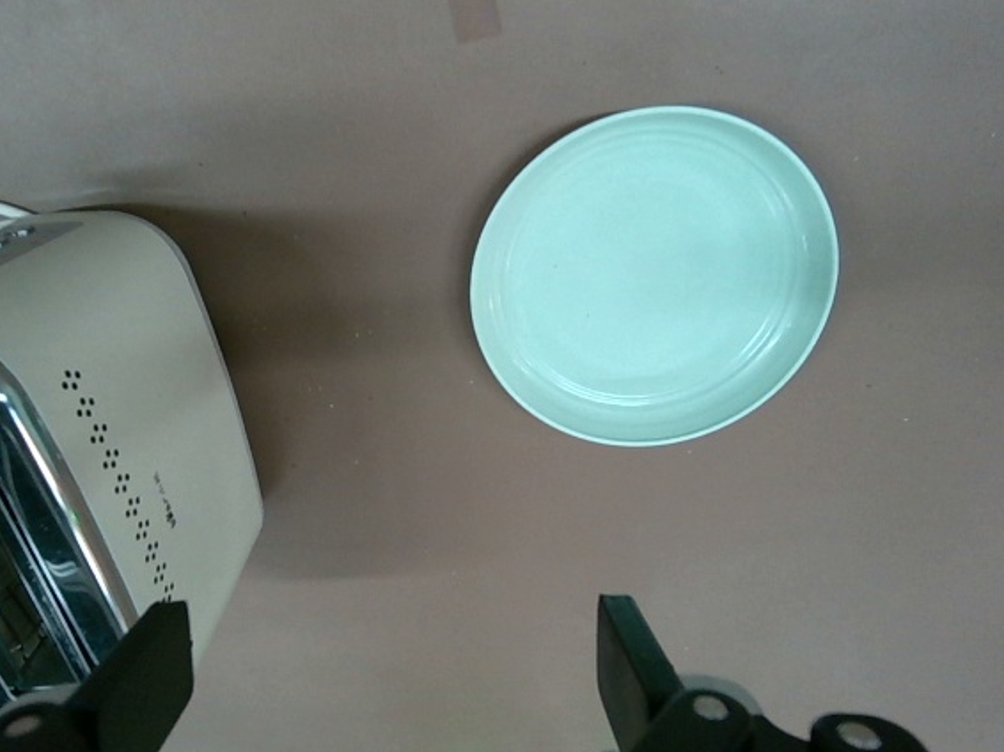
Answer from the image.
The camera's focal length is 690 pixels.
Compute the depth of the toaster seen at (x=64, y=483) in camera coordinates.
approximately 0.270 meters

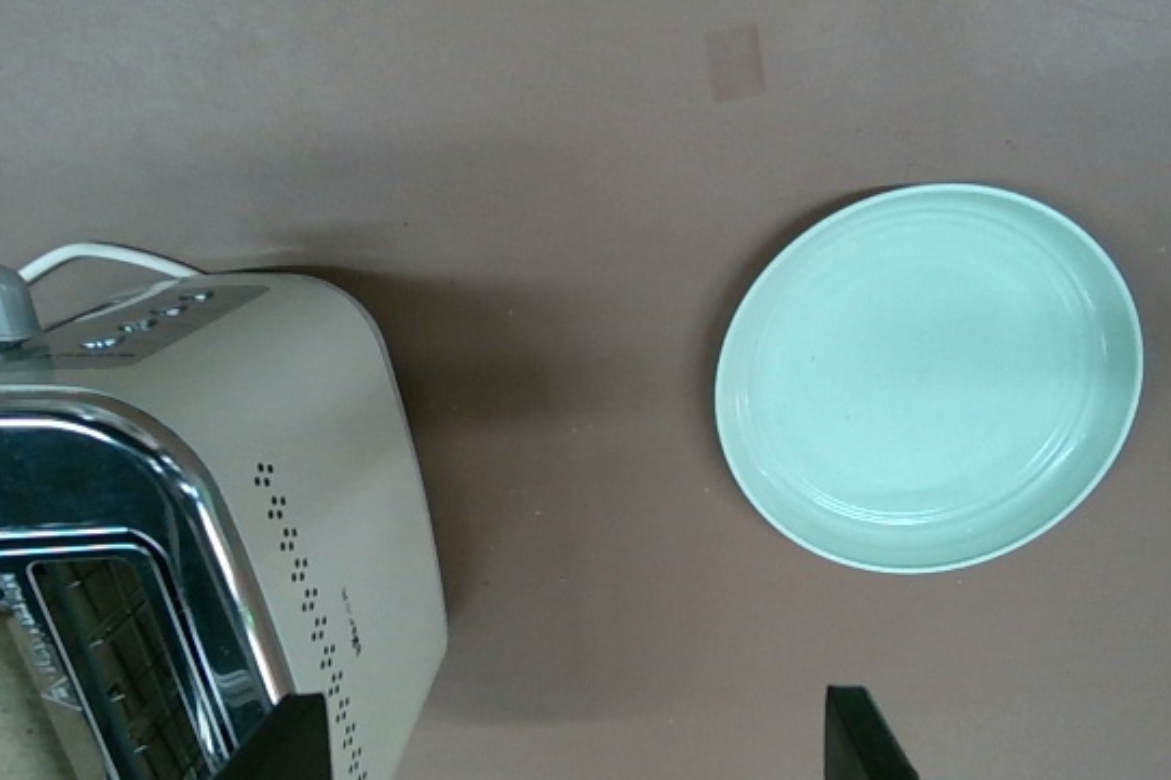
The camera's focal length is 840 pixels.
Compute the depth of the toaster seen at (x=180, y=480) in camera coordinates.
approximately 0.258 meters

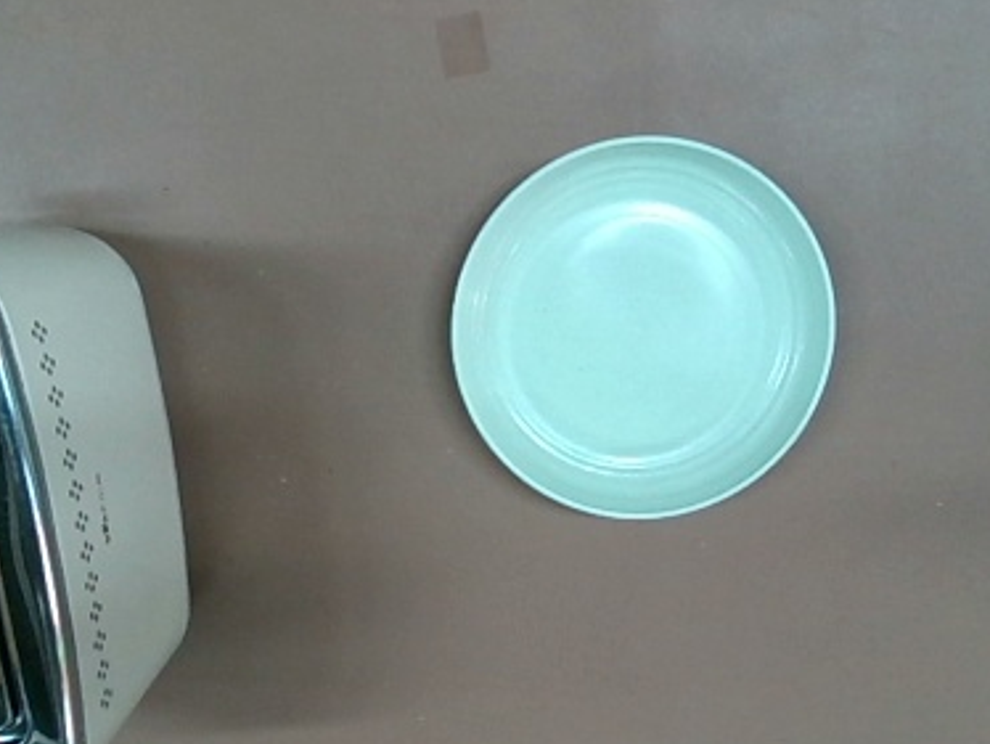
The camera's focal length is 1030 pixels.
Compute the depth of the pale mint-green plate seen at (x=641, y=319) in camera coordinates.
approximately 0.546 meters

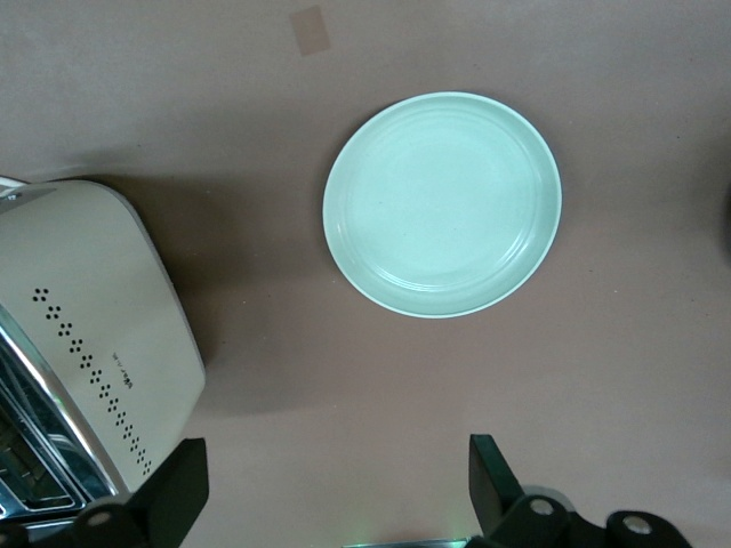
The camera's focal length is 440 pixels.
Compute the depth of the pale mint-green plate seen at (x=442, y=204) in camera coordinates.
approximately 0.386 meters

